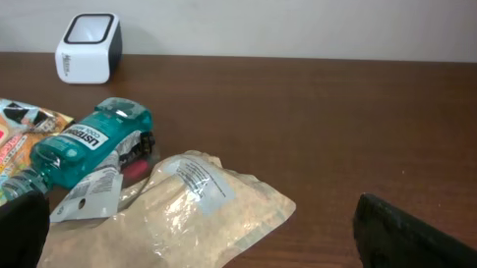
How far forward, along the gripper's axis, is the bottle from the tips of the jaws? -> Along the tool axis, the bottle sits beyond the tool tip by 196mm.
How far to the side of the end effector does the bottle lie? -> The off-center distance of the bottle from the gripper centerline is 135mm to the left.
